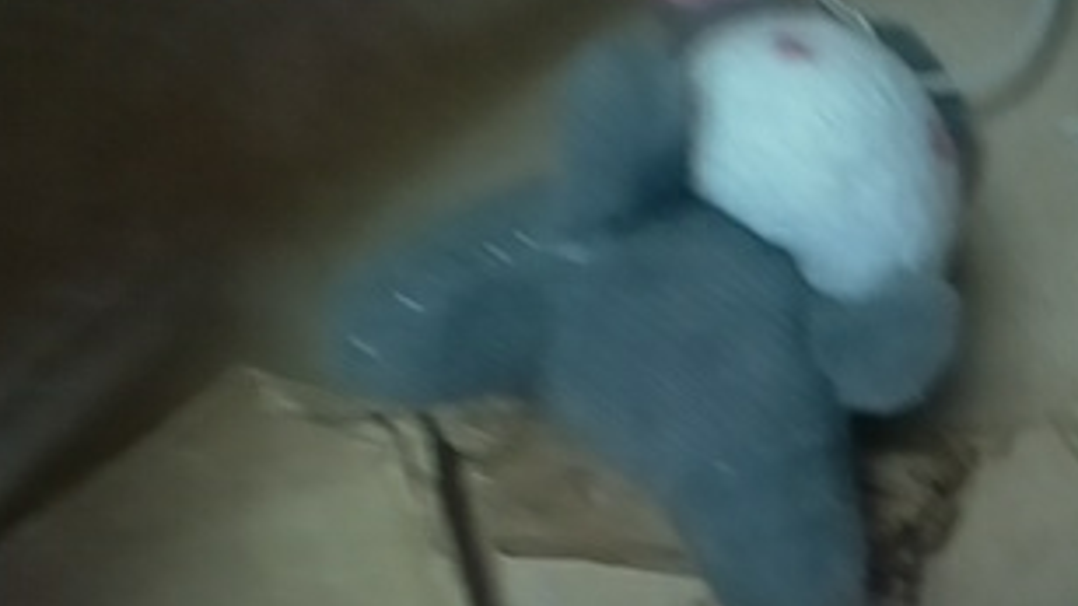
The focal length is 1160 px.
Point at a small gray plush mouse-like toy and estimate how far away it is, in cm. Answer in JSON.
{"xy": [722, 281], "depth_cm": 10.8}
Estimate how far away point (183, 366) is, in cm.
16.1
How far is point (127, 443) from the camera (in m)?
0.163
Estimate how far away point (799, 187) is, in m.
0.104
